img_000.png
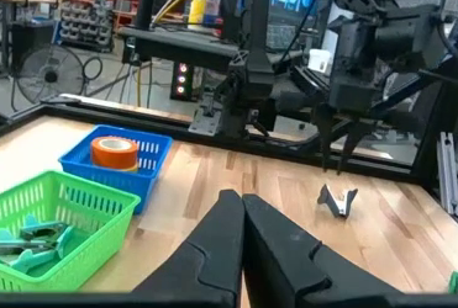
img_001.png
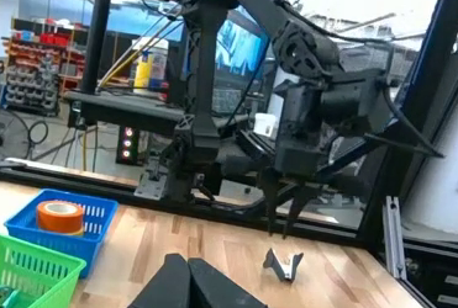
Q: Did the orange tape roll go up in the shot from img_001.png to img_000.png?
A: yes
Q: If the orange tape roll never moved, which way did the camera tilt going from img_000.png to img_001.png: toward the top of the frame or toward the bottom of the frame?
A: toward the top of the frame
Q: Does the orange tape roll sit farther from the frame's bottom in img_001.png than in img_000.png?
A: no
